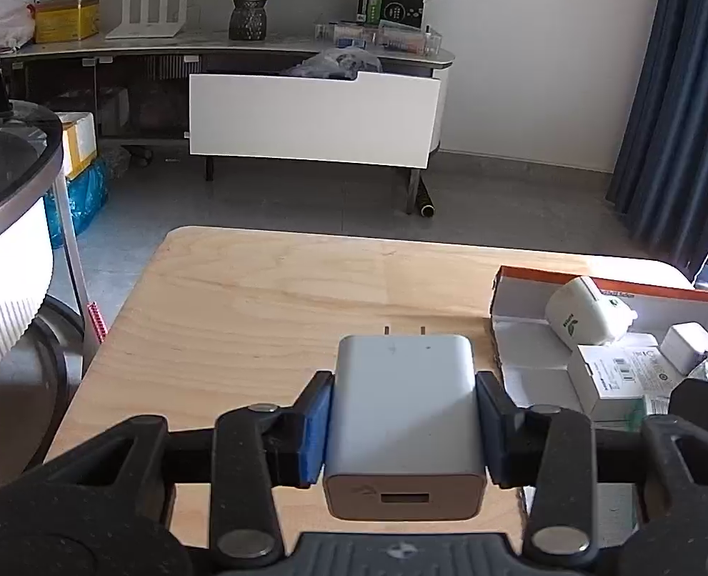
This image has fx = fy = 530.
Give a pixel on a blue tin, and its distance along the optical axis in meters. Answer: Can't see any blue tin
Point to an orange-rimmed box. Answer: (536, 349)
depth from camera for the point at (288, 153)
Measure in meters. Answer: 1.25 m
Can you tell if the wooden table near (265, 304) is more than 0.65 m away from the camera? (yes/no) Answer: No
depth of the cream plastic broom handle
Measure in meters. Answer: Not in view
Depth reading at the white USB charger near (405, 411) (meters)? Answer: 0.12 m
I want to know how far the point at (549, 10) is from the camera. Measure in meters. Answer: 1.41 m
